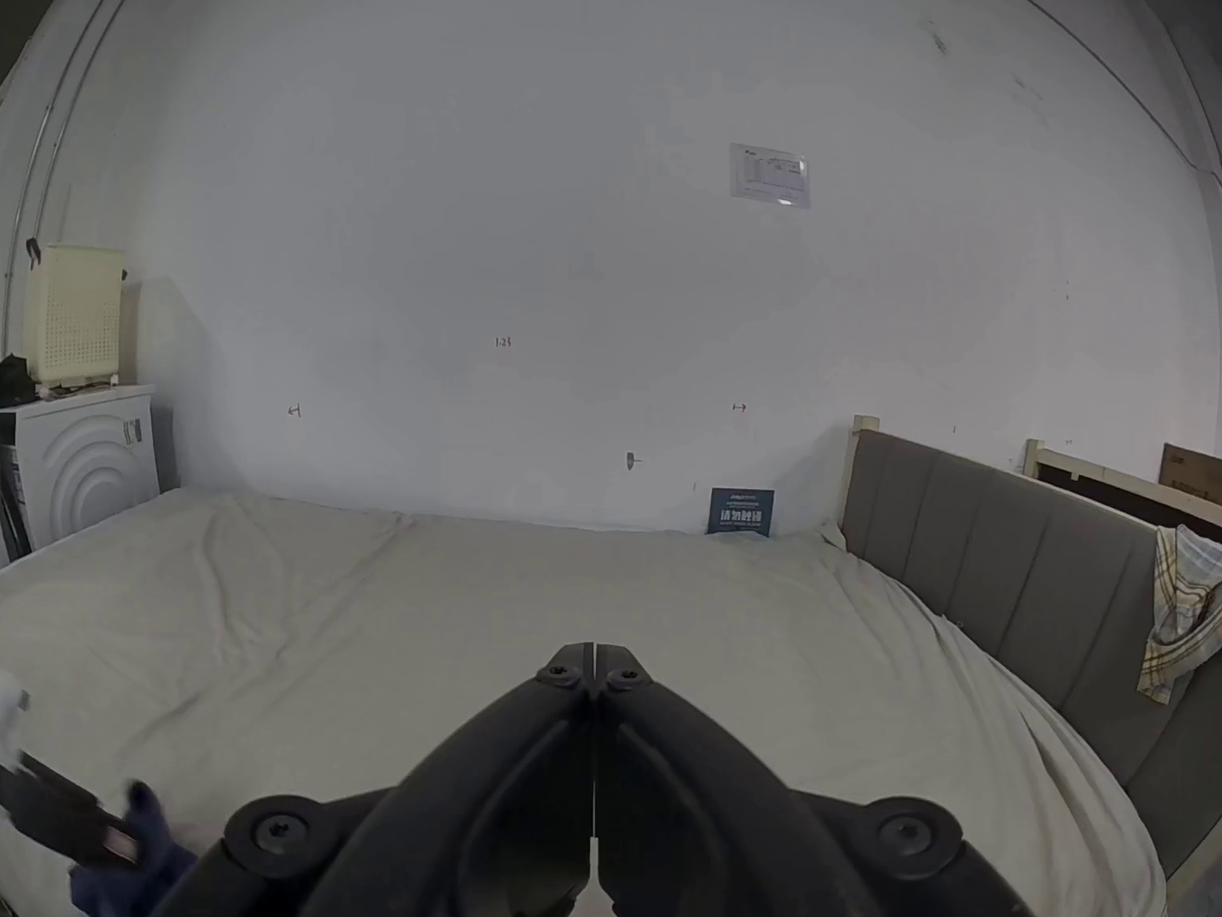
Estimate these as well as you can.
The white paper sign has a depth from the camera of 39 inches.
